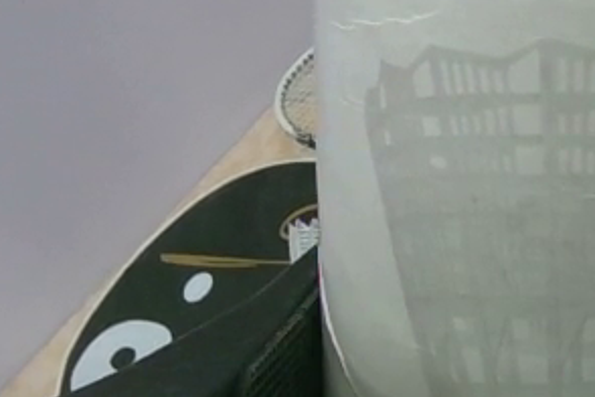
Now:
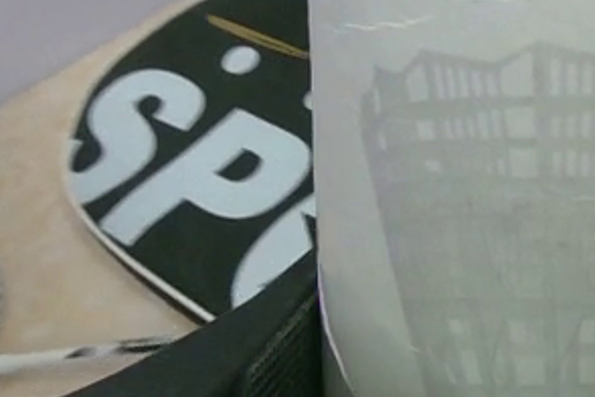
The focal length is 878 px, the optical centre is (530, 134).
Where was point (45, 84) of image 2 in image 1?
[28, 370]
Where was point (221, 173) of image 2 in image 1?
out of view
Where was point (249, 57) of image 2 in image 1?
[205, 282]
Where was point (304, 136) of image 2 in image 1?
hidden
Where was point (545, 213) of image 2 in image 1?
moved
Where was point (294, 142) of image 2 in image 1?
hidden
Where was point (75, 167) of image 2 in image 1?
out of view
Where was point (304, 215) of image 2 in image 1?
out of view
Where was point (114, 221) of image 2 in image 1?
out of view
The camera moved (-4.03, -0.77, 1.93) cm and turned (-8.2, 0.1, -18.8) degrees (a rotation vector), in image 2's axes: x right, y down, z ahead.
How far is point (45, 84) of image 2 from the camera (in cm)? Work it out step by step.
Same point in image 1: (28, 370)
Lens distortion: too large to triangulate
Estimated depth ≈ 60.3 cm
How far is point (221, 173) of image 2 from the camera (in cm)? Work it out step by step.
Same point in image 1: out of view, so can't triangulate
Estimated depth ≈ 47.2 cm
